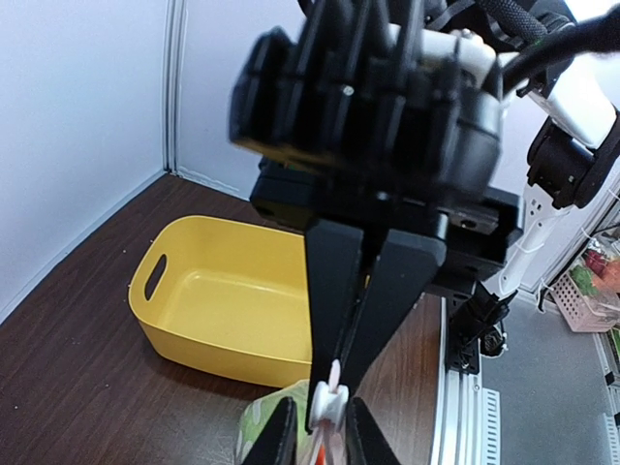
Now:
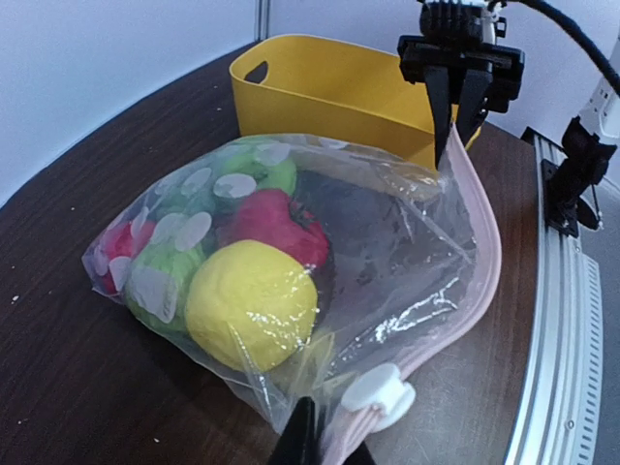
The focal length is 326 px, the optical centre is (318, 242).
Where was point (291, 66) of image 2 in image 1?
[191, 245]
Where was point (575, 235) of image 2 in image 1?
[476, 372]
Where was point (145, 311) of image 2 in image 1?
out of view
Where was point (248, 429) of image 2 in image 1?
out of view
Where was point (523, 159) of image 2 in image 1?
[427, 295]
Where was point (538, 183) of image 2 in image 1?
[440, 322]
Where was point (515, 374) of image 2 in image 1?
out of view
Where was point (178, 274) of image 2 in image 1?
out of view
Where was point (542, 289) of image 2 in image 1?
[436, 442]
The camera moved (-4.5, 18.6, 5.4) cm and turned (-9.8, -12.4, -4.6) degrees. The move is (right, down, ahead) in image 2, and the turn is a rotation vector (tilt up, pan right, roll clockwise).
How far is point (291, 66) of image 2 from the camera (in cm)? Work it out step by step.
Match in image 1: (191, 245)
Lens distortion: too large to triangulate
Depth by eye ≈ 46.5 cm
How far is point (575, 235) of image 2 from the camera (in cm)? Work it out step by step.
Match in image 1: (476, 372)
Lens distortion: too large to triangulate
Depth by eye ≈ 41.2 cm
